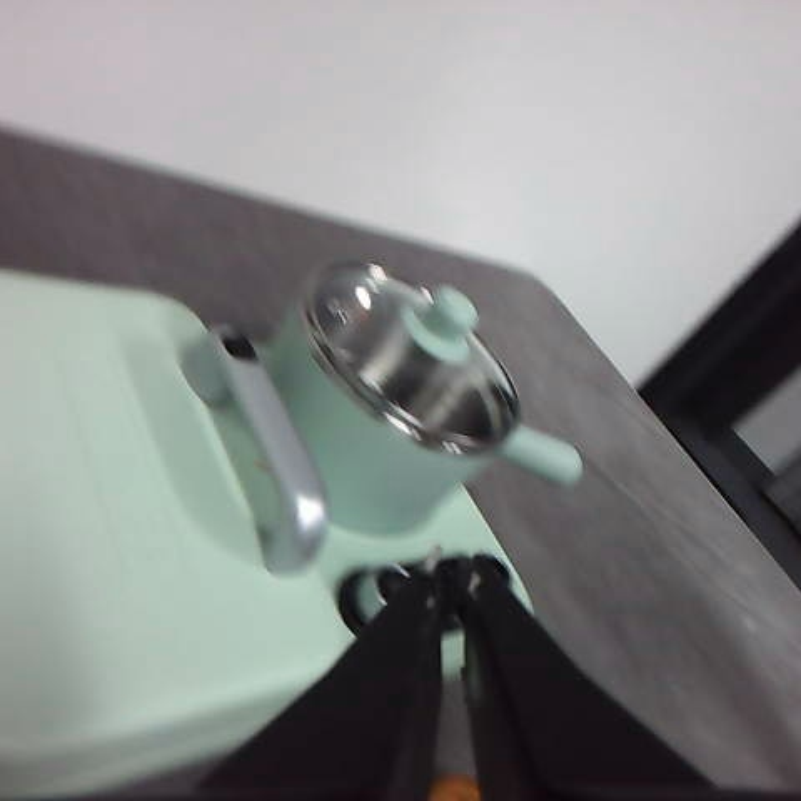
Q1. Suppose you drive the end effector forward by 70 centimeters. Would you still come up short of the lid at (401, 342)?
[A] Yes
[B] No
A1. [B] No

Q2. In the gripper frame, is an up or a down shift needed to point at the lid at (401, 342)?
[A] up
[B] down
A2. [B] down

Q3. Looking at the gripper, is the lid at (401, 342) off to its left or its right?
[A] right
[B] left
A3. [B] left

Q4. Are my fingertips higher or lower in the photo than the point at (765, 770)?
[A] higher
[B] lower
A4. [A] higher

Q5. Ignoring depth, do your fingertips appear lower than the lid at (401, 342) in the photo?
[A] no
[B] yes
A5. [B] yes

